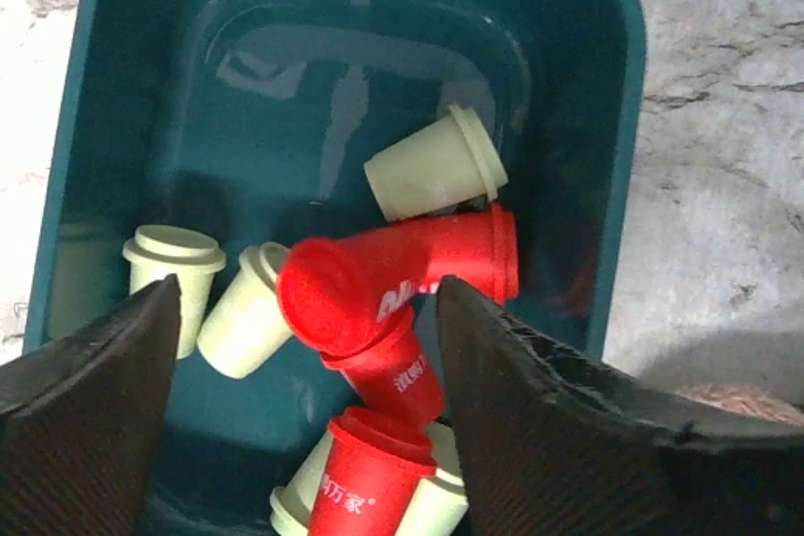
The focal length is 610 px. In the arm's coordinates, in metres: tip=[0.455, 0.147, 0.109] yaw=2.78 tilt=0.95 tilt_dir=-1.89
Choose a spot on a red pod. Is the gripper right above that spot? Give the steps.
Red pod: at (381, 459)
Going straight down, the gripper lands at: (302, 292)
Gap right in the image ≈ 0.023 m
Gap up in the image ≈ -0.049 m
Image right, in the arm's axes = (cos(yaw), sin(yaw)) = (cos(2.78), sin(2.78)) = (-0.935, 0.354)
Image up, in the arm's axes = (-sin(yaw), cos(yaw)) = (-0.354, -0.935)
Move = gap right · image right + gap up · image up = 0.023 · (-0.935, 0.354) + (-0.049) · (-0.354, -0.935) = (-0.004, 0.054) m
Target = tip + move = (0.455, 0.147) + (-0.004, 0.054) = (0.451, 0.201) m
Distance to move = √((-0.004)² + 0.054²) = 0.054 m
Lined up (within 0.02 m)? 0.054 ≥ 0.02, so no
